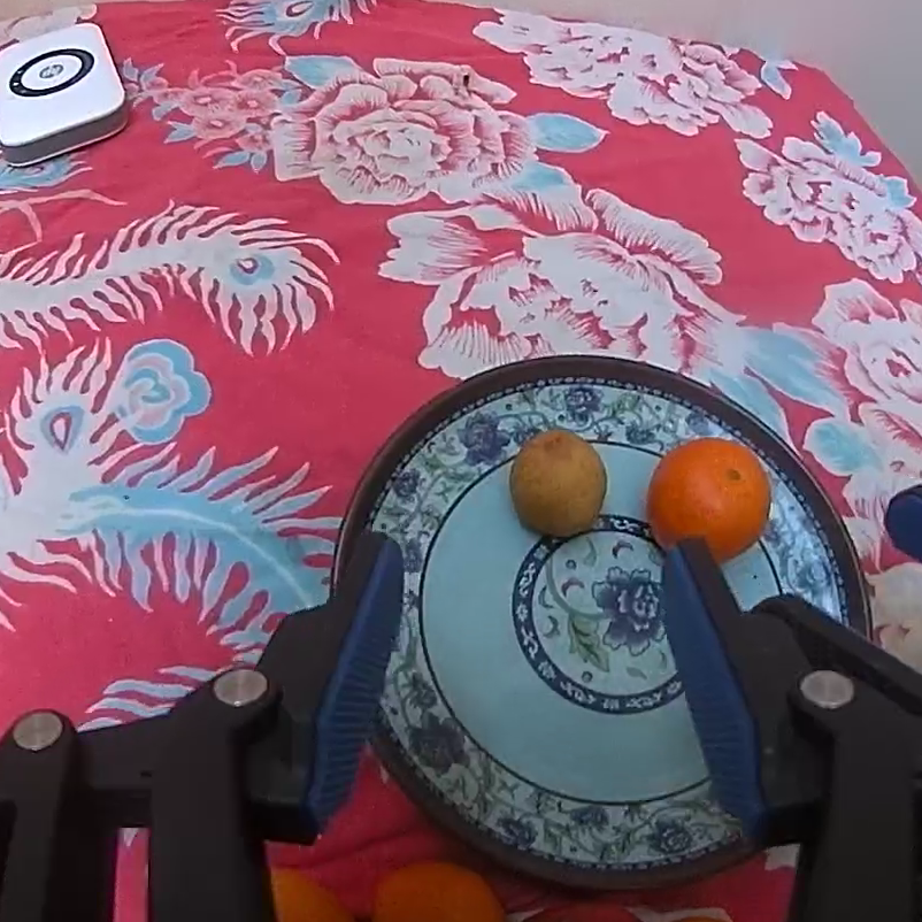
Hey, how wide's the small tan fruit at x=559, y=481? approximately 25 millimetres
